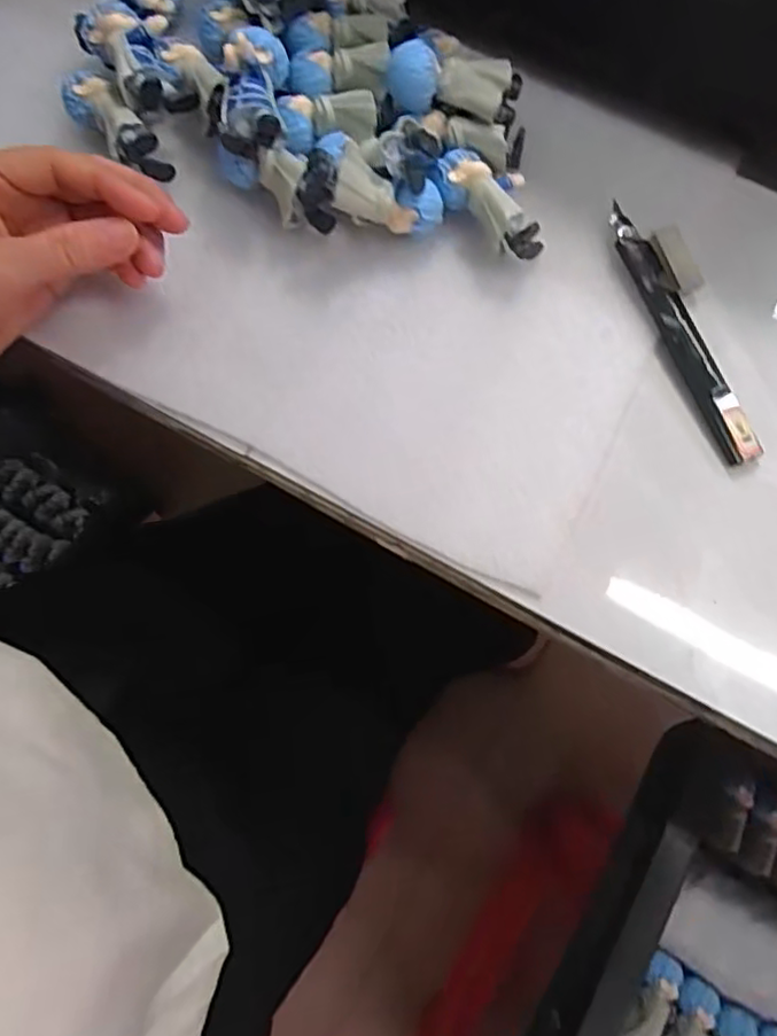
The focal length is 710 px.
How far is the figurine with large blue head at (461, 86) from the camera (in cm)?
33.6
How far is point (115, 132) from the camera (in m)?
0.334
